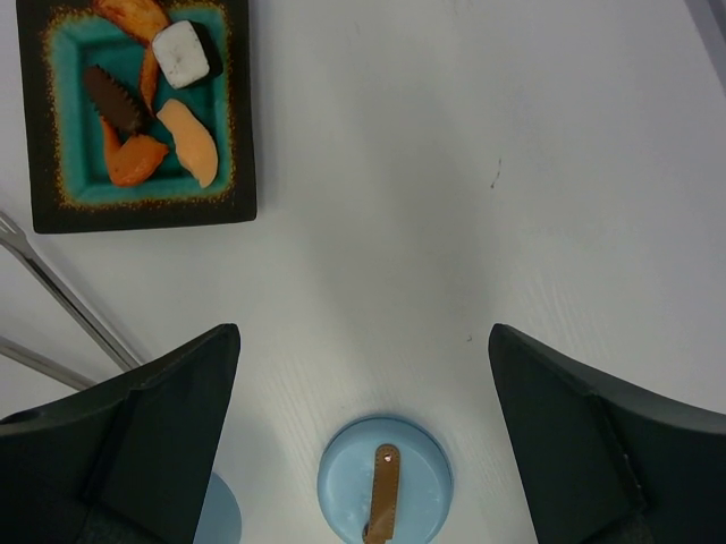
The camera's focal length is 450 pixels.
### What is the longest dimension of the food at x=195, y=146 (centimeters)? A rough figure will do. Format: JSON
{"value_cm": 8}

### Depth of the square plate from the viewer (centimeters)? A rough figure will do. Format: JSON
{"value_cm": 38}

